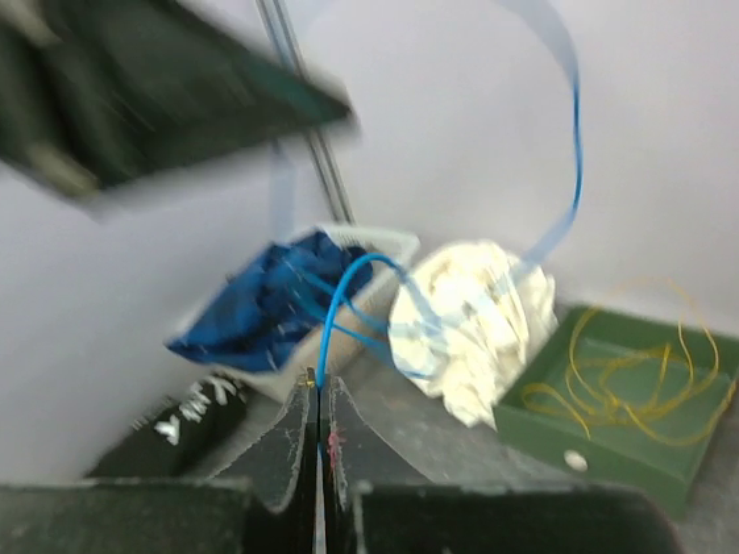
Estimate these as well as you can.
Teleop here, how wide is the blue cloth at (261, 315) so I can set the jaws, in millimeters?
approx. 121 mm
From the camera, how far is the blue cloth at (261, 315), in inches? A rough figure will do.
approx. 25 in
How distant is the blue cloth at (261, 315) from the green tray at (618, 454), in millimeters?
approx. 407 mm
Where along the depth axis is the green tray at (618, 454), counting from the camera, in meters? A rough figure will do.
approx. 0.46 m
